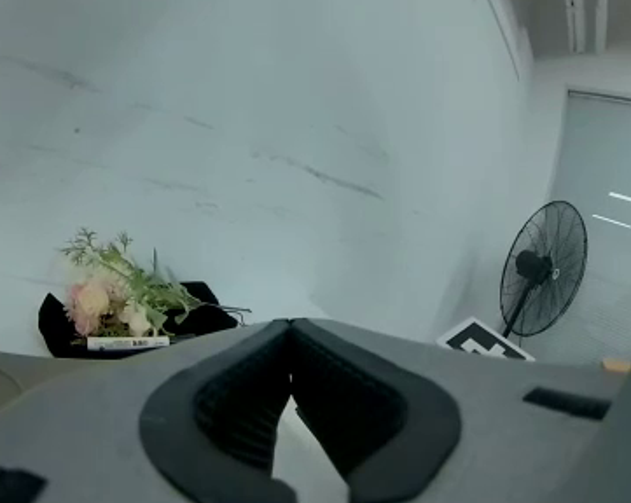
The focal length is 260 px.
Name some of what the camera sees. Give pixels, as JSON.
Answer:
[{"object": "standing fan", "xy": [540, 262]}]

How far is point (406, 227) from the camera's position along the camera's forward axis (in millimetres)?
905

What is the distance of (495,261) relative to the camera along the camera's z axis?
208.8 cm

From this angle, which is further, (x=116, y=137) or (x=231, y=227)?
(x=231, y=227)

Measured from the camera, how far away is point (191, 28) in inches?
11.13

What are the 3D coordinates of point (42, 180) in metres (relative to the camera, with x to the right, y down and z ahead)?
(-0.383, -0.079, 0.250)

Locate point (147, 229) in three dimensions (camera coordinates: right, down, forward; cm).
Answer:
(-27.3, -2.6, 38.3)

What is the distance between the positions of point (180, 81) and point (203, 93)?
1.65 inches

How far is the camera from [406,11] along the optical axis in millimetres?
531

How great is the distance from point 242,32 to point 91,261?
0.42m

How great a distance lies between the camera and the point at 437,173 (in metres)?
0.93

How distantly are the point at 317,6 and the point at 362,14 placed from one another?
142 millimetres

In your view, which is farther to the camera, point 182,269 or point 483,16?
point 483,16

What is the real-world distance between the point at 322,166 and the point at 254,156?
17.2 centimetres

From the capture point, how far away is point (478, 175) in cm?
122.7

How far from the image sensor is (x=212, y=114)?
0.37 metres

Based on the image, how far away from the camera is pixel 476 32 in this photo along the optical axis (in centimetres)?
80.9

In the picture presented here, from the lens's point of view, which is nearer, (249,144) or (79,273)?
(79,273)
